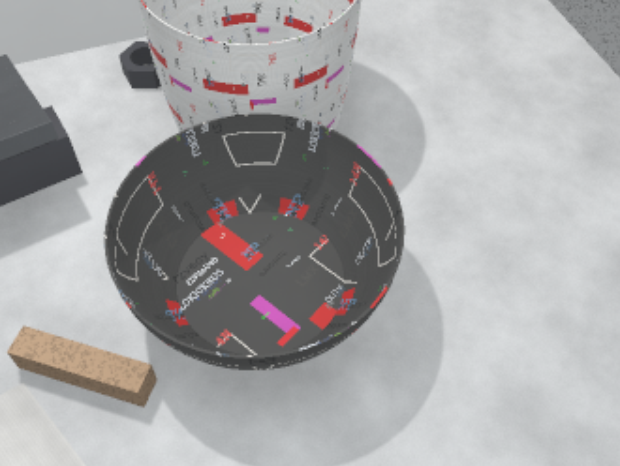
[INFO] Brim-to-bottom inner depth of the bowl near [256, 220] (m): 0.071
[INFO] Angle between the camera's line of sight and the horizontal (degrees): 55
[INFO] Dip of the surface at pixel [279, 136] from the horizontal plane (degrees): 77
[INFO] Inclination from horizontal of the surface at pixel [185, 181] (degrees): 65
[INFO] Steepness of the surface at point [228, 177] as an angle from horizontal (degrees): 59
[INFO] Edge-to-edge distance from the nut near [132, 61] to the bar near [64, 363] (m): 0.247
